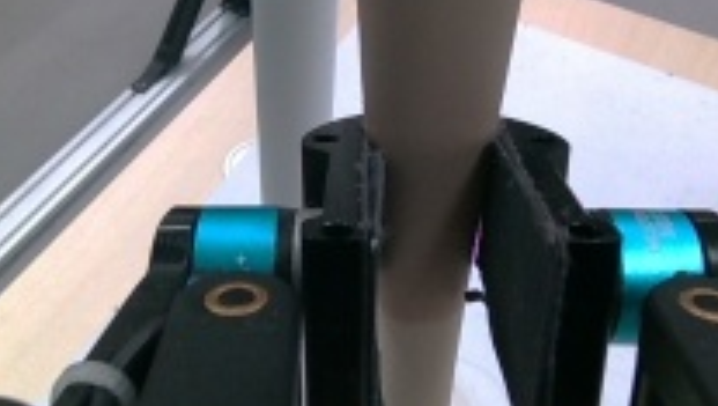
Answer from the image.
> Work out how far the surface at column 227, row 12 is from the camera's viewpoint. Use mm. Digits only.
1640
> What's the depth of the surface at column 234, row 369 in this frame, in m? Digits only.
0.062
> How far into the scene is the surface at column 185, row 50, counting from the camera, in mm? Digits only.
1552
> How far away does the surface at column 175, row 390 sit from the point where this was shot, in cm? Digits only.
5.9
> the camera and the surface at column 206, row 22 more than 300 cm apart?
no
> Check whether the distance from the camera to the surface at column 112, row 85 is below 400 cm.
yes
